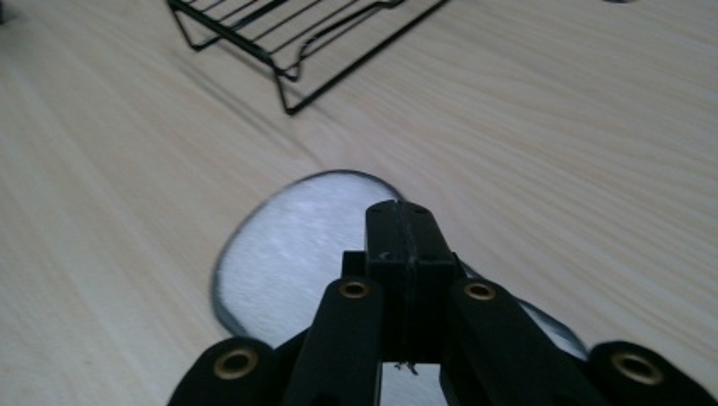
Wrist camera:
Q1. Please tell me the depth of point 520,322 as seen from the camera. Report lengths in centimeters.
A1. 6.1 cm.

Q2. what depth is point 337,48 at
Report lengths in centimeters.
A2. Maybe 26.4 cm.

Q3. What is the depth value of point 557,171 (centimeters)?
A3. 20.0 cm, roughly.

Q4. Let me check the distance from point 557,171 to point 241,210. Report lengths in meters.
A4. Close to 0.172 m.

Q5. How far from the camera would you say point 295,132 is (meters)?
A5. Around 0.223 m.

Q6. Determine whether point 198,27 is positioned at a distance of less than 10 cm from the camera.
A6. Nope

